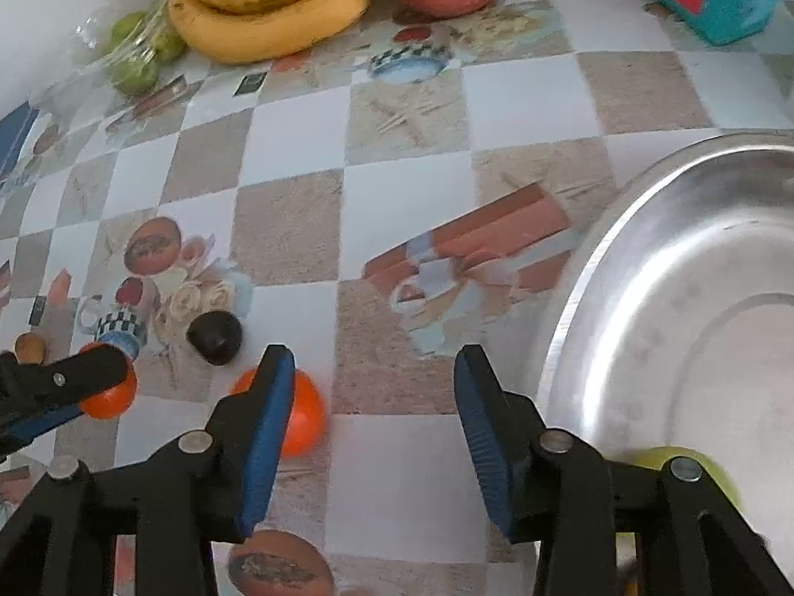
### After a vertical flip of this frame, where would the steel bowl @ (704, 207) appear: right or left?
right

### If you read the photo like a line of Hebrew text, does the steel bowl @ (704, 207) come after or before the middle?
before

